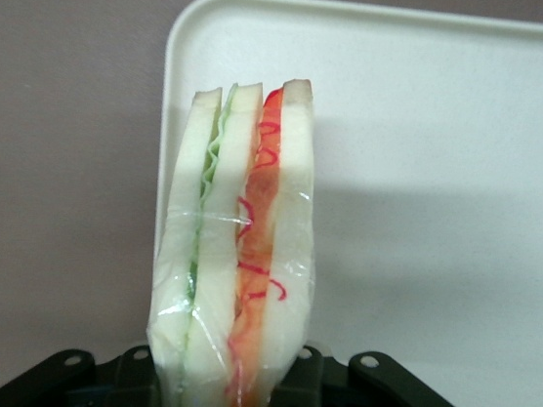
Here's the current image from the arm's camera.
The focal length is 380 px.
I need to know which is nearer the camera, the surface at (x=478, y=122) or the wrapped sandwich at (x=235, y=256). the wrapped sandwich at (x=235, y=256)
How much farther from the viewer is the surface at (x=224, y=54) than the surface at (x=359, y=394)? 10.0 cm
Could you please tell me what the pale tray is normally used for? It is normally used for holding or carrying items such as food.
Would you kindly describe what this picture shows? A sandwich with green and orange-red fillings in clear wrapping is by a black gripper, with a pale tray on a greyish-brown surface behind it.
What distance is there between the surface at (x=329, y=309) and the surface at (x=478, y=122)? 13.8 cm
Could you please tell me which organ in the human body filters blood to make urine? The kidney
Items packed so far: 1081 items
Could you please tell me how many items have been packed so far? So far, 1081 items have been packed.
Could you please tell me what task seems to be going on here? Handling a wrapped sandwich
